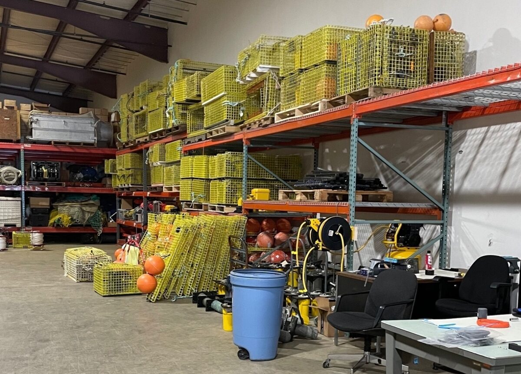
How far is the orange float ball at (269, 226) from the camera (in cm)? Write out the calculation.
Opposite edges: (260, 225), (276, 225)
Actual span ~ 28.7 cm
Span in pixels = 276 - 260 = 16 px
Focal length ~ 500 px
Depth = focal length * actual span / span in pixels = 500 * 28.7 / 16 = 896.9 cm
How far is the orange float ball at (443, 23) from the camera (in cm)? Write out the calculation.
Opposite edges: (432, 22), (452, 22)
Actual span ~ 23.8 cm
Span in pixels = 452 - 432 = 20 px
Depth = focal length * actual span / span in pixels = 500 * 23.8 / 20 = 595.0 cm
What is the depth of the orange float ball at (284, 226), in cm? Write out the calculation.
Opposite edges: (276, 225), (291, 225)
Actual span ~ 29.1 cm
Span in pixels = 291 - 276 = 15 px
Depth = focal length * actual span / span in pixels = 500 * 29.1 / 15 = 970.0 cm
